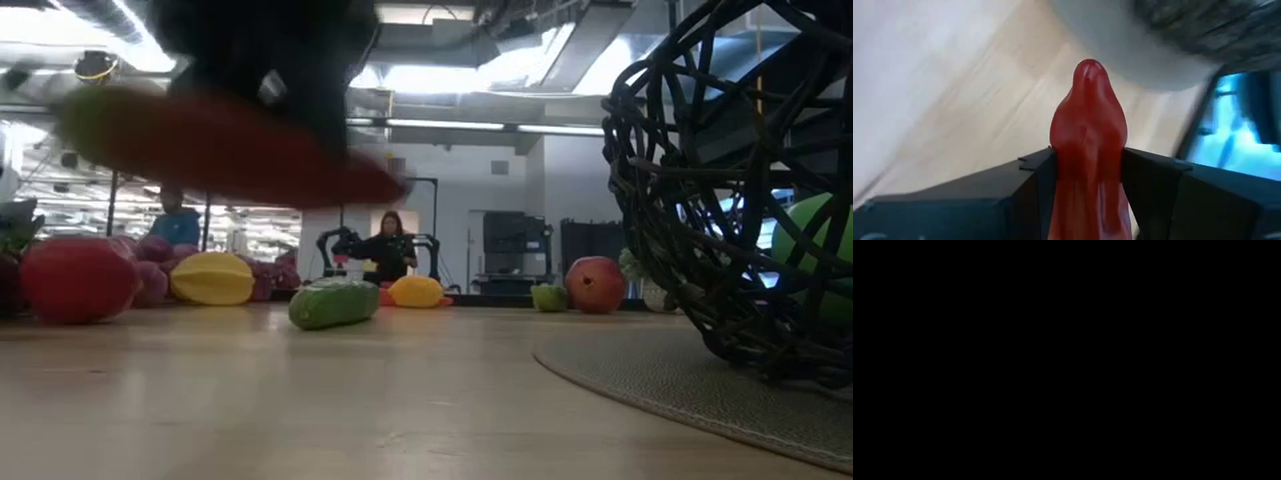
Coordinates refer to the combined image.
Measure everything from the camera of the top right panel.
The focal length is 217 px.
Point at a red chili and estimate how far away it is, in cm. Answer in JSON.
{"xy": [1087, 134], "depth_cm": 10.0}
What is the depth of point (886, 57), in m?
0.13
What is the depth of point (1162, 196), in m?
0.07
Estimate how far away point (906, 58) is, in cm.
13.2
